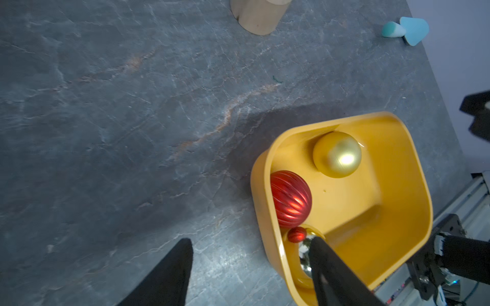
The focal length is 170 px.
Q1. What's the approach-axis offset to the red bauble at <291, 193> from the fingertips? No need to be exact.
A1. 3 inches

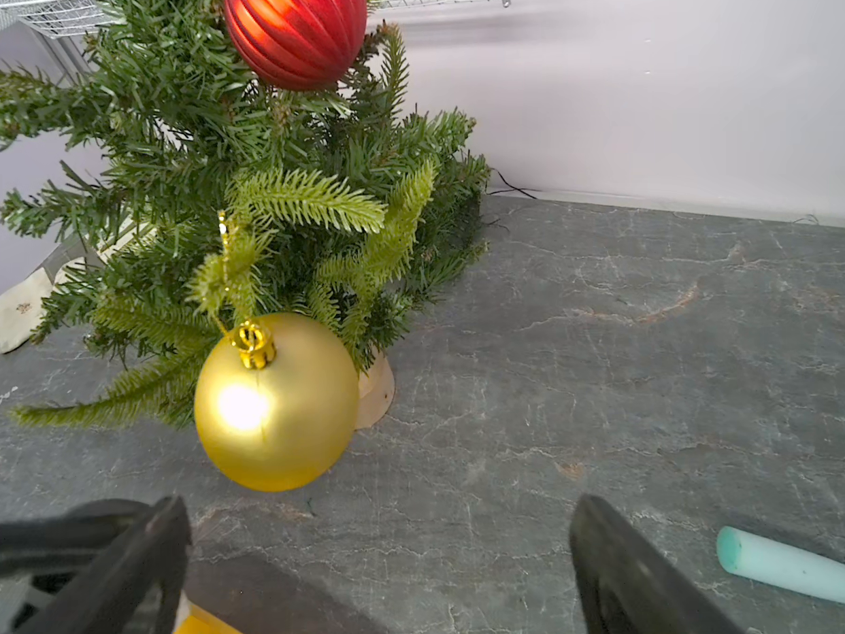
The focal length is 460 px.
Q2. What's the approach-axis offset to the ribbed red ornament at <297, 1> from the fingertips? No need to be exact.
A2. 5 inches

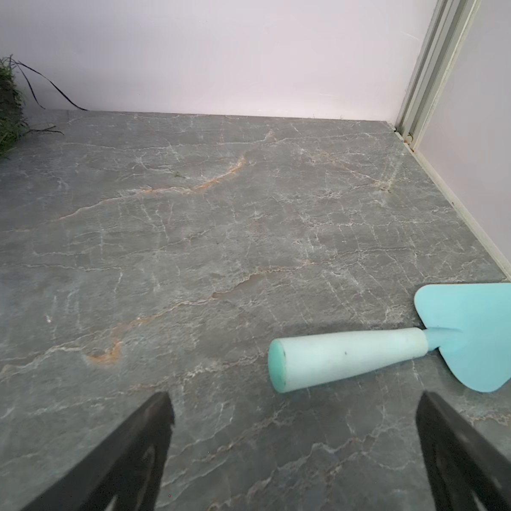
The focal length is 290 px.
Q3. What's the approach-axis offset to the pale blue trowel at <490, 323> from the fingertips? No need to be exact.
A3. 4 inches

